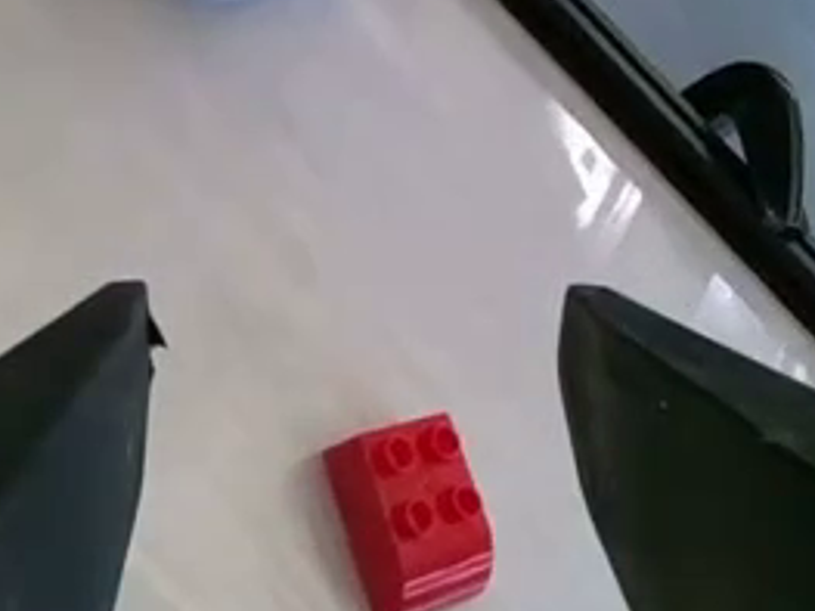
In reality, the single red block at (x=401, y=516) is 1.5 inches wide.
